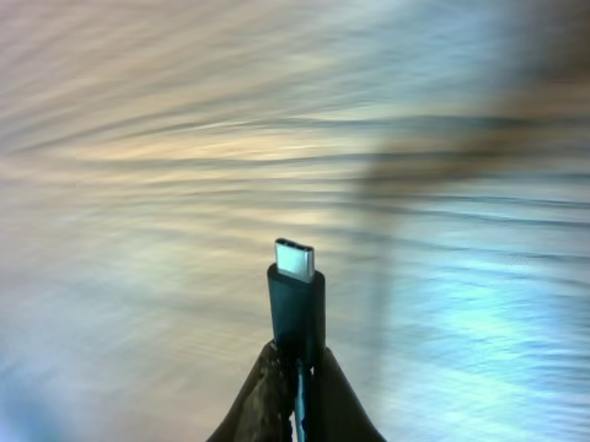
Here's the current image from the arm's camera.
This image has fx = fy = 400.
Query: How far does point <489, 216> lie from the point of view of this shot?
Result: 10.3 centimeters
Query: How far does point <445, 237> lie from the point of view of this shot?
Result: 11.1 centimeters
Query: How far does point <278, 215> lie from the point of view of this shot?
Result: 13.4 centimeters
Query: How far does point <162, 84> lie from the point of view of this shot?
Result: 13.0 centimeters
